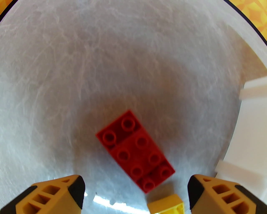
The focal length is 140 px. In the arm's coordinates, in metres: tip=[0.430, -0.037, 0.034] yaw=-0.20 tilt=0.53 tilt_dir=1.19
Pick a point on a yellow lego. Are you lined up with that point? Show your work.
Yellow lego: pixel (166, 205)
Where the gripper would land: (124, 174)
Offset right in the image ≈ 0.037 m
Offset up in the image ≈ -0.037 m
Image right, in the arm's axes = (cos(yaw), sin(yaw)) = (cos(-0.20), sin(-0.20)) = (0.980, -0.199)
Image up, in the arm's axes = (-sin(yaw), cos(yaw)) = (0.199, 0.980)
Move = offset right * image right + offset up * image up = 0.037 * (0.980, -0.199) + (-0.037) * (0.199, 0.980) = (0.029, -0.044) m
Goal = tip + move = (0.430, -0.037) + (0.029, -0.044) = (0.459, -0.081) m
Distance to move = sqrt(0.029^2 + (-0.044)^2) = 0.053 m
Lined up (within 0.02 m)? 0.053 >= 0.02, so no
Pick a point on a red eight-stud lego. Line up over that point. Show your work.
Red eight-stud lego: pixel (135, 152)
Where the gripper would land: (124, 174)
Offset right in the image ≈ 0.008 m
Offset up in the image ≈ 0.017 m
Image right, in the arm's axes = (cos(yaw), sin(yaw)) = (cos(-0.20), sin(-0.20)) = (0.980, -0.199)
Image up, in the arm's axes = (-sin(yaw), cos(yaw)) = (0.199, 0.980)
Move = offset right * image right + offset up * image up = 0.008 * (0.980, -0.199) + 0.017 * (0.199, 0.980) = (0.011, 0.015) m
Goal = tip + move = (0.430, -0.037) + (0.011, 0.015) = (0.441, -0.022) m
Distance to move = sqrt(0.011^2 + 0.015^2) = 0.019 m
Lined up already (within 0.02 m)? 0.019 < 0.02, so yes
